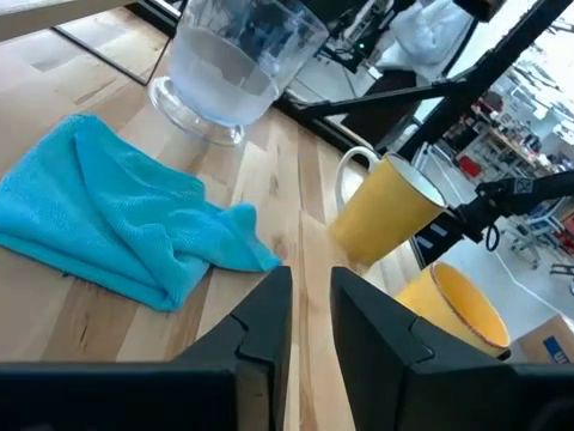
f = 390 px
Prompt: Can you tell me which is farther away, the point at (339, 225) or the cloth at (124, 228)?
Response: Farther: the point at (339, 225)

